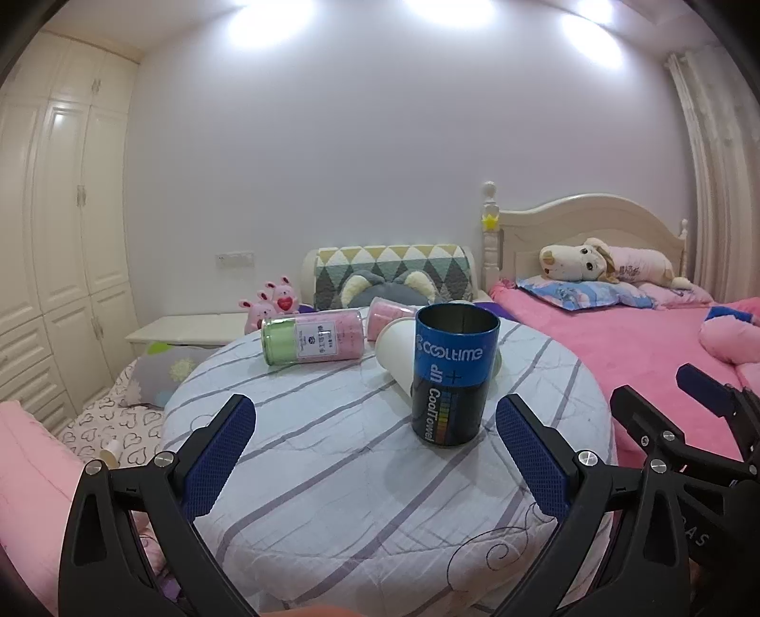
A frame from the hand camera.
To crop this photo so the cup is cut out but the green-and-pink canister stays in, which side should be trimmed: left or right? Right.
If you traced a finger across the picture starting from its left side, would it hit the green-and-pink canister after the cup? No.
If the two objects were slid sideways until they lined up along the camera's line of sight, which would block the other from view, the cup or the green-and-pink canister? The cup.
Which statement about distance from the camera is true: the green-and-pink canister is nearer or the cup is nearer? The cup is nearer.
